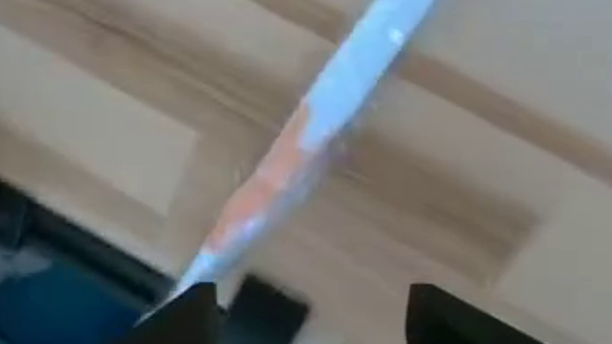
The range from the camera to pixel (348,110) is 16.9 cm.
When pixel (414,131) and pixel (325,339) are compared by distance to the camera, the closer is pixel (414,131).
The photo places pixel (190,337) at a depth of 8.0 cm.
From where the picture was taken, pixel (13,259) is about 20.9 cm away.
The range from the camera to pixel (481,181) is 17.0 cm.
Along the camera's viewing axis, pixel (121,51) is 18.4 cm out.
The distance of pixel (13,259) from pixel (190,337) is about 15.9 cm.
